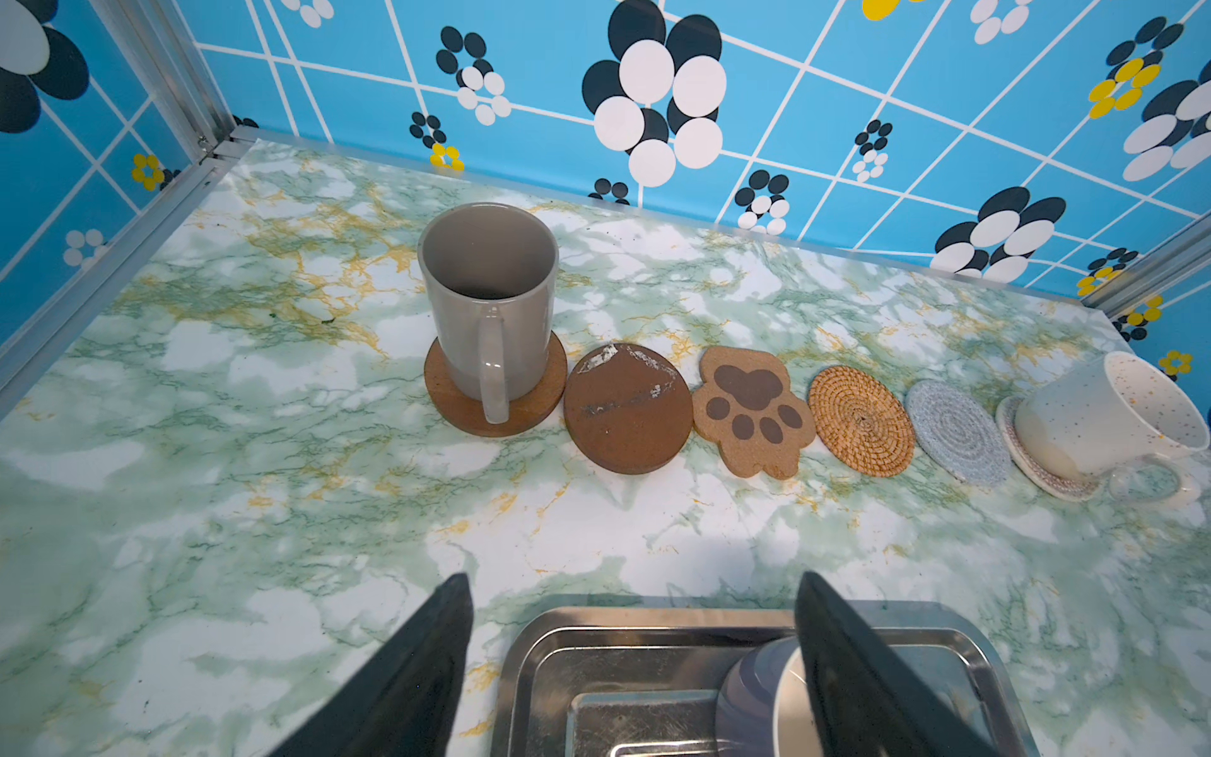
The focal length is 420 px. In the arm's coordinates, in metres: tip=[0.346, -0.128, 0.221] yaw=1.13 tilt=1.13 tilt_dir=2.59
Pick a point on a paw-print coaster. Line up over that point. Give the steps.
Paw-print coaster: at (750, 414)
Spot straight below the gripper: (548, 659)
Offset right in the picture ≈ 0.159 m
Offset up in the picture ≈ 0.170 m
Picture right, in the arm's axes = (cos(yaw), sin(yaw)) = (cos(1.13), sin(1.13)) = (0.427, 0.904)
Picture up, in the arm's axes = (-sin(yaw), cos(yaw)) = (-0.904, 0.427)
Move = offset right × picture right + offset up × picture up = 0.159 × (0.427, 0.904) + 0.170 × (-0.904, 0.427) = (-0.086, 0.216) m
Target = tip + move = (0.346, -0.128) + (-0.086, 0.216) = (0.260, 0.088) m
Distance to move = √((-0.086)² + 0.216²) = 0.232 m
Lined up before the move (within 0.02 m)? 0.232 ≥ 0.02, so no
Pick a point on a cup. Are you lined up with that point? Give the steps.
Cup: at (485, 250)
Spot straight below the gripper: (548, 659)
Offset right in the picture ≈ -0.075 m
Offset up in the picture ≈ 0.211 m
Picture right, in the arm's axes = (cos(yaw), sin(yaw)) = (cos(1.13), sin(1.13)) = (0.427, 0.904)
Picture up, in the arm's axes = (-sin(yaw), cos(yaw)) = (-0.904, 0.427)
Move = offset right × picture right + offset up × picture up = -0.075 × (0.427, 0.904) + 0.211 × (-0.904, 0.427) = (-0.223, 0.022) m
Target = tip + move = (0.346, -0.128) + (-0.223, 0.022) = (0.123, -0.106) m
Distance to move = √((-0.223)² + 0.022²) = 0.224 m
Lined up (within 0.02 m)? 0.224 ≥ 0.02, so no
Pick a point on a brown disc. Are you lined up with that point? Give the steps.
Brown disc: at (628, 408)
Spot straight below the gripper: (548, 659)
Offset right in the picture ≈ 0.046 m
Offset up in the picture ≈ 0.160 m
Picture right, in the arm's axes = (cos(yaw), sin(yaw)) = (cos(1.13), sin(1.13)) = (0.427, 0.904)
Picture up, in the arm's axes = (-sin(yaw), cos(yaw)) = (-0.904, 0.427)
Move = offset right × picture right + offset up × picture up = 0.046 × (0.427, 0.904) + 0.160 × (-0.904, 0.427) = (-0.125, 0.110) m
Target = tip + move = (0.346, -0.128) + (-0.125, 0.110) = (0.221, -0.018) m
Distance to move = √((-0.125)² + 0.110²) = 0.167 m
Lined up (within 0.02 m)? 0.167 ≥ 0.02, so no
